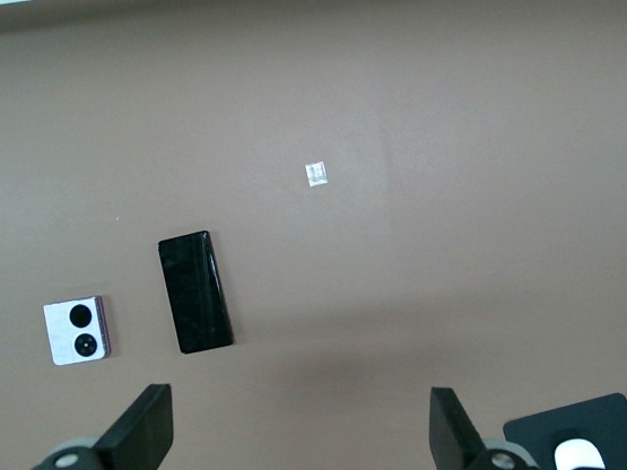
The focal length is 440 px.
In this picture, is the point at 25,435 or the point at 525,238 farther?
the point at 25,435

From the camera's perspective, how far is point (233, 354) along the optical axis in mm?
599

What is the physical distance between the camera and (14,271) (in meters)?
0.624

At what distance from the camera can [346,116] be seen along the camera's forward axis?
57.4 centimetres

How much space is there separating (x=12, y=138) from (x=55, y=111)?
73mm

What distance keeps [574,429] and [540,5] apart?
0.552m

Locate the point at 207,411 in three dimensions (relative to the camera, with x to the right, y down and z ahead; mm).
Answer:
(-145, 242, 604)

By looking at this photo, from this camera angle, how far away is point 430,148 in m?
0.565

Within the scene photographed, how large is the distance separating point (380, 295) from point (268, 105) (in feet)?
0.959

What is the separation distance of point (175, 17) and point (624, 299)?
2.291 ft

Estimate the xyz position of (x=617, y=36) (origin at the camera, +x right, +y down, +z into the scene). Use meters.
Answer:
(0.387, -0.253, 0.536)

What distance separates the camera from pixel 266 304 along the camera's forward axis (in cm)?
59.2

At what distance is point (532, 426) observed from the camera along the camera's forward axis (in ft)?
1.842

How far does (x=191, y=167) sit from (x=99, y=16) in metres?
0.243

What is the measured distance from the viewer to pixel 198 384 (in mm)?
604

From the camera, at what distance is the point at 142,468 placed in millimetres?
130

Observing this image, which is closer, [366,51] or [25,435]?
[366,51]

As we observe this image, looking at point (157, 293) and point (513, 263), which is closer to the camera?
point (513, 263)

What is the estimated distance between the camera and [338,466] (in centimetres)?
58.9

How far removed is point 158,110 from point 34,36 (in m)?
0.203

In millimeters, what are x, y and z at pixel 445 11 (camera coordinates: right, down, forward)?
(172, -290, 556)
